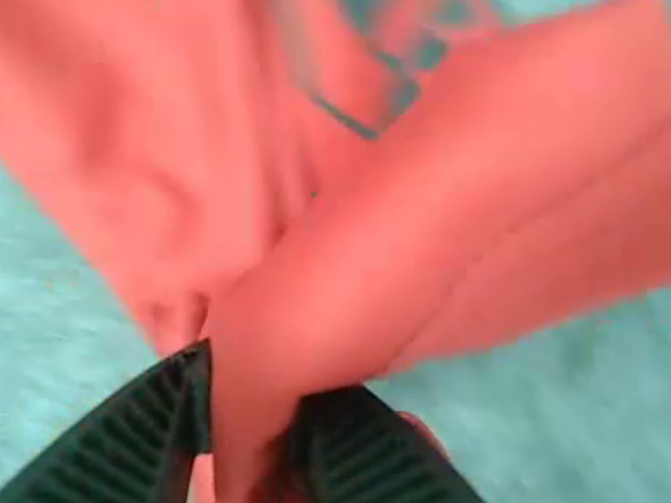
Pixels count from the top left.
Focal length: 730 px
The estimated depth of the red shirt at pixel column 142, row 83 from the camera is 19.7 cm.
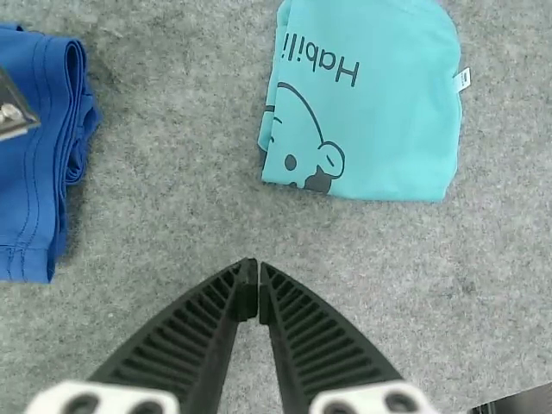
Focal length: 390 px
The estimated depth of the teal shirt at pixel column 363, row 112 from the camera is 28.5 cm.
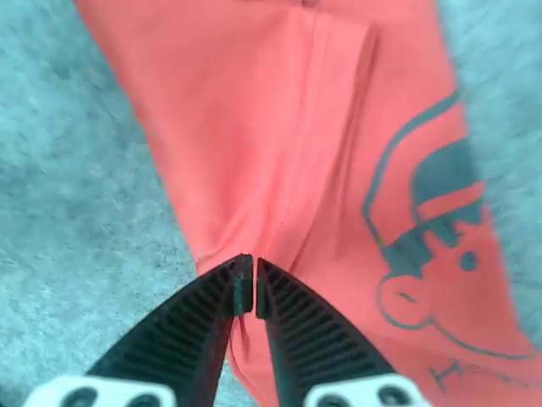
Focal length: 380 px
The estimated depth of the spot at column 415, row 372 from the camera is 19.7 cm.
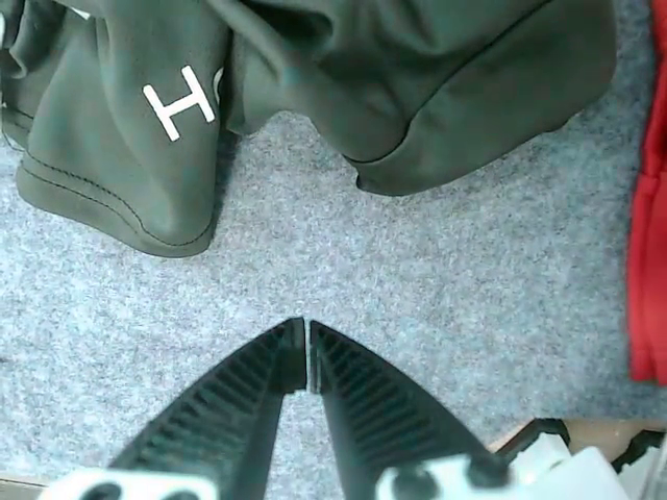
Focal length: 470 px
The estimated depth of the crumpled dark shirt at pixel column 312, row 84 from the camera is 13.4 cm.
